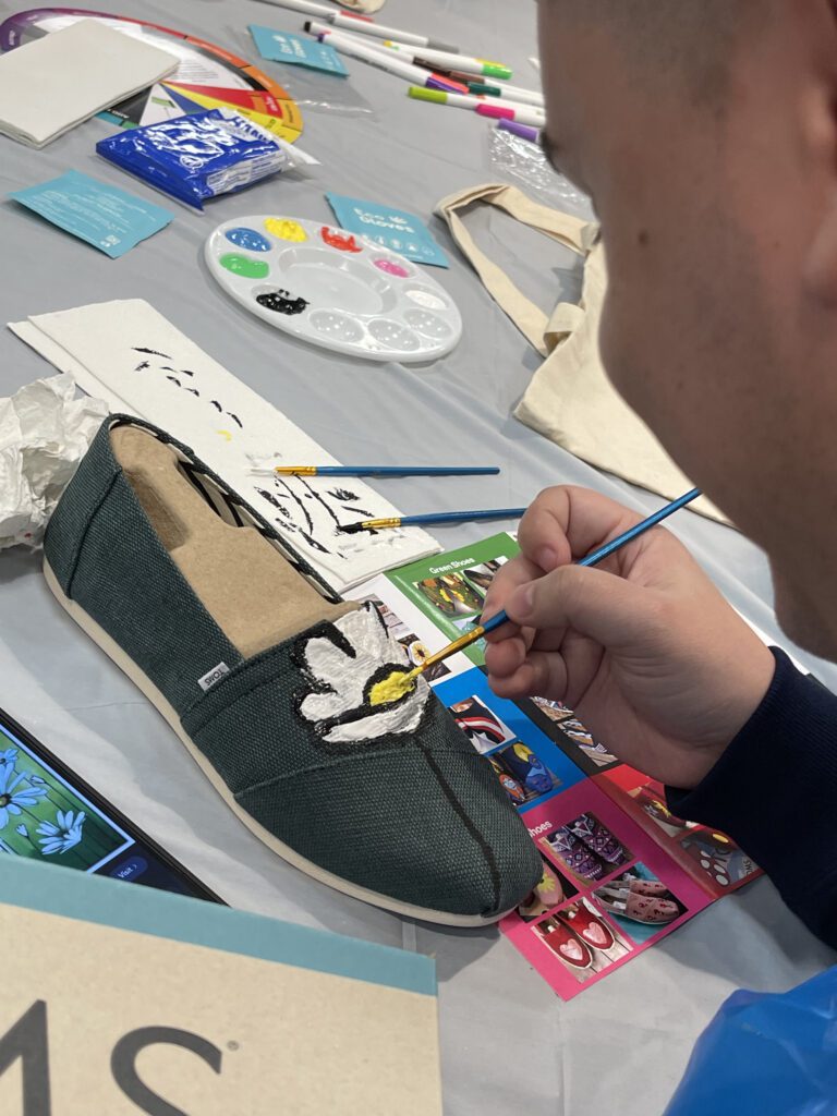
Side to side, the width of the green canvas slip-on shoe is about 9.1 cm.
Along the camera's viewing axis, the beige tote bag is 93.1 cm out.
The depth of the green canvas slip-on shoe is 61.5 cm.
